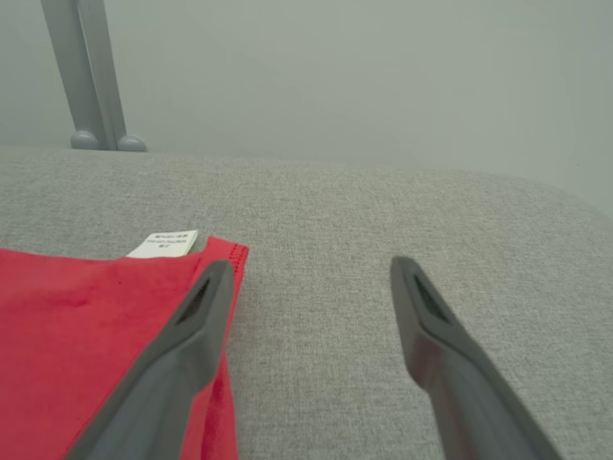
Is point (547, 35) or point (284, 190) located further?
point (547, 35)

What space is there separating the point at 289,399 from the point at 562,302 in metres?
0.172

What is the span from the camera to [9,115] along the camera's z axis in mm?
568

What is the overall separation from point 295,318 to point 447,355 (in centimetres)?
11.9

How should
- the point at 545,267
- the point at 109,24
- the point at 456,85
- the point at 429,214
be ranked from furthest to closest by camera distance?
the point at 456,85
the point at 109,24
the point at 429,214
the point at 545,267

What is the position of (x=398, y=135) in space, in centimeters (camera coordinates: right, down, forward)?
(14.4, -14.5, 62.9)

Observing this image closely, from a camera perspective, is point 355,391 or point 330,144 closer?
point 355,391

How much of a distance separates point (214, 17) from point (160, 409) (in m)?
0.542

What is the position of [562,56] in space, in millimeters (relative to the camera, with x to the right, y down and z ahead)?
(363, -245, 571)

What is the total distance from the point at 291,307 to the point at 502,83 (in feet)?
1.810

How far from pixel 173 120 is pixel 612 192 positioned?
76.9 centimetres

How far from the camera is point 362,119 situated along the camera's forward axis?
1.994 feet

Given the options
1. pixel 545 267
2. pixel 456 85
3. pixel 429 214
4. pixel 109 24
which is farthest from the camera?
pixel 456 85

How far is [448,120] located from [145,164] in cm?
47.7

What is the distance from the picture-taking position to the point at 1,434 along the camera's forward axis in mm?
124

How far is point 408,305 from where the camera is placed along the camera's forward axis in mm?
93

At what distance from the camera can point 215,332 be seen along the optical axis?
3.45 inches

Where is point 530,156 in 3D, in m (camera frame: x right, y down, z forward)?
(0.371, -0.120, 0.670)

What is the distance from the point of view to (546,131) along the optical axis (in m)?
0.642

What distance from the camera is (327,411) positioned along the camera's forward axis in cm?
15.6

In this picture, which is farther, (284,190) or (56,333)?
(284,190)

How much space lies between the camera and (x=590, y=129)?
646 millimetres

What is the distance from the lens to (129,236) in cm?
22.1
